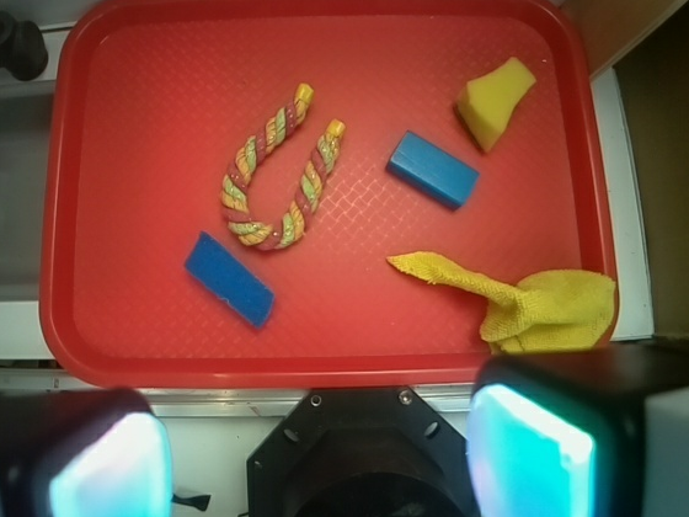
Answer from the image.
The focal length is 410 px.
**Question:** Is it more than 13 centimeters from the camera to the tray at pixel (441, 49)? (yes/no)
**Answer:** Yes.

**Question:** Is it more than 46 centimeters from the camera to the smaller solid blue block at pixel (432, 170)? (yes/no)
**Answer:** No.

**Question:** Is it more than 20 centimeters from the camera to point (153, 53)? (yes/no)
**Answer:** Yes.

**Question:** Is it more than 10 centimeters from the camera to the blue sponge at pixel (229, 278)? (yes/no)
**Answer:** Yes.

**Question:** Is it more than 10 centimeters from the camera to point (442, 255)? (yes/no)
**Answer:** Yes.

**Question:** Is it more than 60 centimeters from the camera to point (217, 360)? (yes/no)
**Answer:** No.

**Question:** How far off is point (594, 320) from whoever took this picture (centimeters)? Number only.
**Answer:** 27.2

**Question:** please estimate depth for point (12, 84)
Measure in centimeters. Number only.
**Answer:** 28.1

